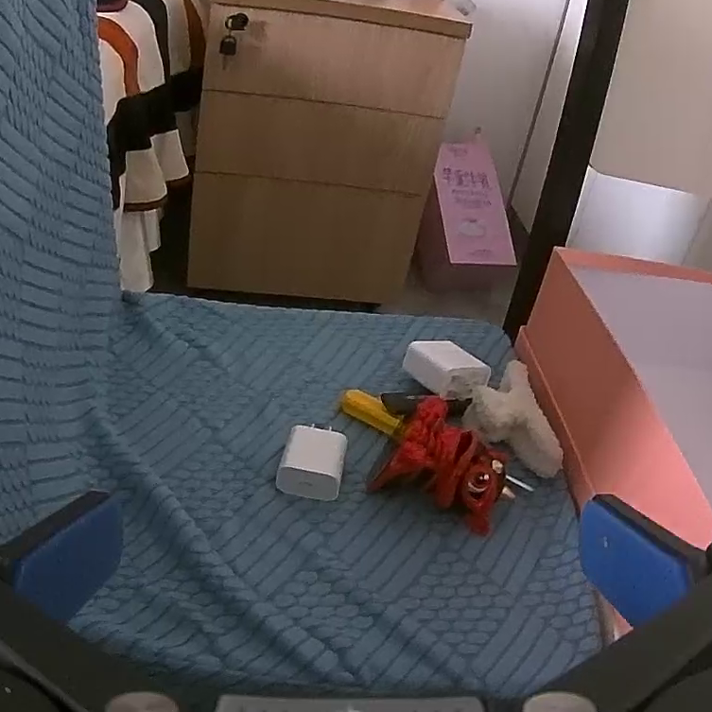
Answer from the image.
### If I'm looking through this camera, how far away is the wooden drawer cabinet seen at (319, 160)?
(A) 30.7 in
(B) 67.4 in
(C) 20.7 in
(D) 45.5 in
(D)

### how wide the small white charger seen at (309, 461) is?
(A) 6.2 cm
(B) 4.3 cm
(B)

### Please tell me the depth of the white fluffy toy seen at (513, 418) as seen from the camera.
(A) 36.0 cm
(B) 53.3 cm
(B)

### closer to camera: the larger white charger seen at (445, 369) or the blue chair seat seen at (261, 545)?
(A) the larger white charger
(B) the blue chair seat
(B)

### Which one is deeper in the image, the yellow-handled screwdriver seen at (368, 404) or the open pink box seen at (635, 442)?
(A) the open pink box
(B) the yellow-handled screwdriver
(B)

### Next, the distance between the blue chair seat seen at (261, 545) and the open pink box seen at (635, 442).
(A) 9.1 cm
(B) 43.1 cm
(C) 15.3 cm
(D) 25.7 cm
(D)

